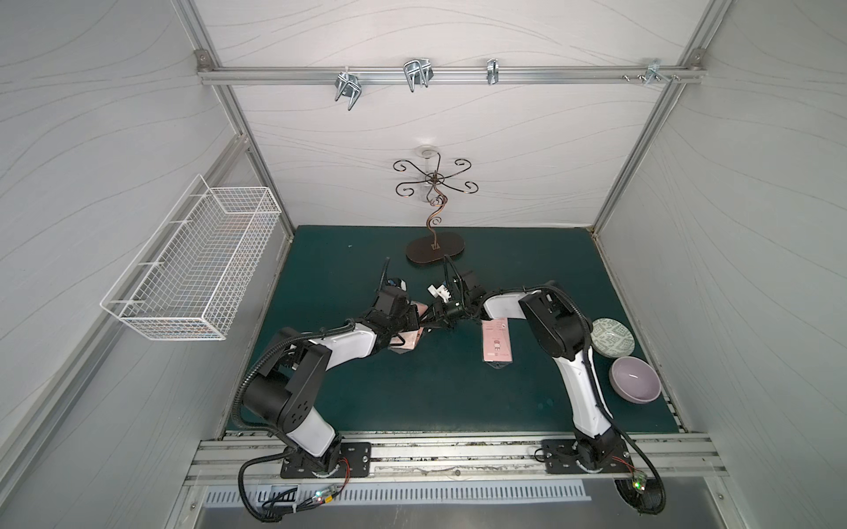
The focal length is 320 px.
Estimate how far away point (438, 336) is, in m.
0.97
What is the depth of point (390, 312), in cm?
73.3
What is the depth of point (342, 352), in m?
0.57
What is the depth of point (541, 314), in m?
0.61
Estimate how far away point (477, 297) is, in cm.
85.9
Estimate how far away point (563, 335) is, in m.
0.59
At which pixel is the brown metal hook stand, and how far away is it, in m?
(442, 247), 1.168 m
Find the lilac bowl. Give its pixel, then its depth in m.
(627, 377), 0.857 m
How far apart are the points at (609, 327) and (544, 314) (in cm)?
45.9
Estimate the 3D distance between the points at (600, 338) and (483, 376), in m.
0.36
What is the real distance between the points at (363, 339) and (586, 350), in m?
0.42
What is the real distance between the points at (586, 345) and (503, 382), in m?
0.38
